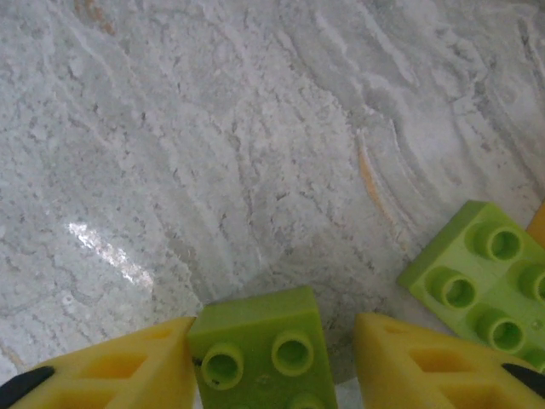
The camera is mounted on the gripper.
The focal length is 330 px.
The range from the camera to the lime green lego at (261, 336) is 75 mm.
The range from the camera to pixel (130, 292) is 96 mm.
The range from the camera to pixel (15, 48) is 92 mm.
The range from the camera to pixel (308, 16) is 91 mm.
